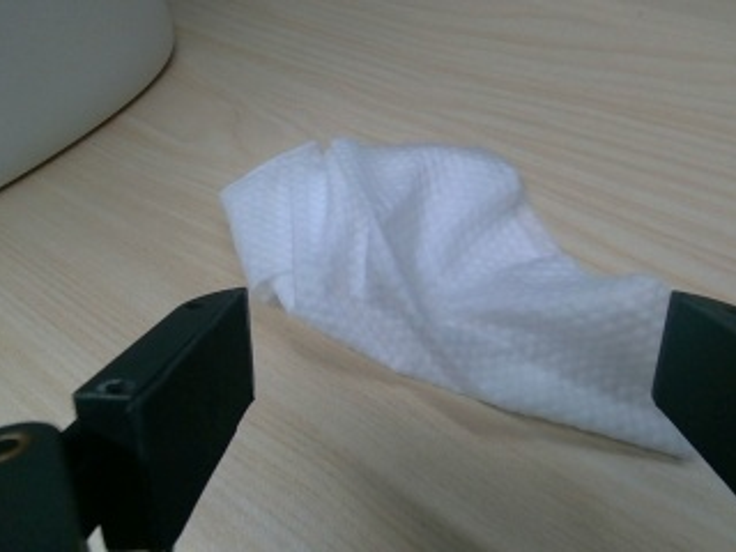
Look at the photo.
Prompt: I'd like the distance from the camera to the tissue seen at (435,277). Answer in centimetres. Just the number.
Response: 14.8

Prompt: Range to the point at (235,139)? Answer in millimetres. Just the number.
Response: 205

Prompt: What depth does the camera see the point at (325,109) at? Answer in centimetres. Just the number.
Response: 20.7

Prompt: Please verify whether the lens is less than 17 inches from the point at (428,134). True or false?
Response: True

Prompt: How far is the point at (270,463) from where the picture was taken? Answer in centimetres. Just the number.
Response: 13.4

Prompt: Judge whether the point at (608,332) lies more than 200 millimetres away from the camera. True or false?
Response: False

